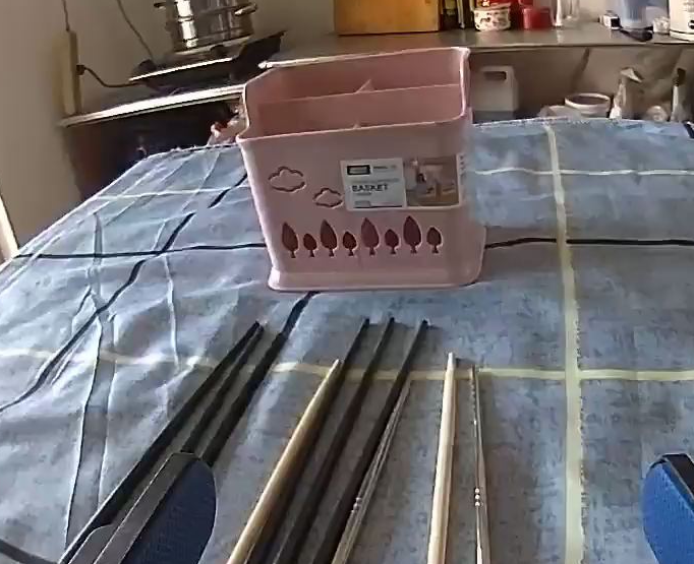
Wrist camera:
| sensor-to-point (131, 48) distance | 1.9 meters |
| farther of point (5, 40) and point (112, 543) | Point (5, 40) |
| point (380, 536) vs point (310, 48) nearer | Point (380, 536) |
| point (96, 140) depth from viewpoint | 1.7 meters |
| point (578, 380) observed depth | 0.3 meters |
